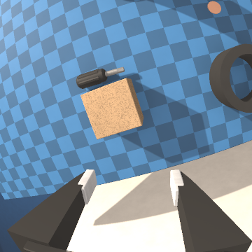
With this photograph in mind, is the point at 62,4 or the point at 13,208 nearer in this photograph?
the point at 62,4

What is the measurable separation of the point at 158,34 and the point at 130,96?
0.123m

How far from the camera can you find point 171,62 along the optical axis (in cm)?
26.4

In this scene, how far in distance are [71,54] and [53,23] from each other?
3.08 inches

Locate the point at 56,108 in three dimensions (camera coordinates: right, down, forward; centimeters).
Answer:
(-12.9, -3.2, 30.8)

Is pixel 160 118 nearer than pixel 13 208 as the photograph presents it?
Yes

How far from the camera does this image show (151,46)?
10.31 inches

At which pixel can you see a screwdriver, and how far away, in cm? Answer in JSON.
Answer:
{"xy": [96, 77], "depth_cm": 26.3}

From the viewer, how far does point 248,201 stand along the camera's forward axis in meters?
0.402

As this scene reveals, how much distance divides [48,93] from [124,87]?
0.539ft

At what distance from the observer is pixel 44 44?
0.927 feet

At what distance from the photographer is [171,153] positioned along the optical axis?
0.989ft

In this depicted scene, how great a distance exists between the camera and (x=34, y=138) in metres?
0.331

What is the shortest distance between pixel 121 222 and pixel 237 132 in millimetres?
480

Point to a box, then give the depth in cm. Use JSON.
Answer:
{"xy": [113, 108], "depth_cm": 23.3}

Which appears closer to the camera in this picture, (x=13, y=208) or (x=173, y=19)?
(x=173, y=19)

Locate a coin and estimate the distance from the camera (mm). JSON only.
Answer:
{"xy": [214, 7], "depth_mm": 226}

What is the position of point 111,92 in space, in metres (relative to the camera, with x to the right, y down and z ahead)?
(-0.019, -0.043, 0.228)

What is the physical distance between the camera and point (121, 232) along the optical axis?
0.500 meters

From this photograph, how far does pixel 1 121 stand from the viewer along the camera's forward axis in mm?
336
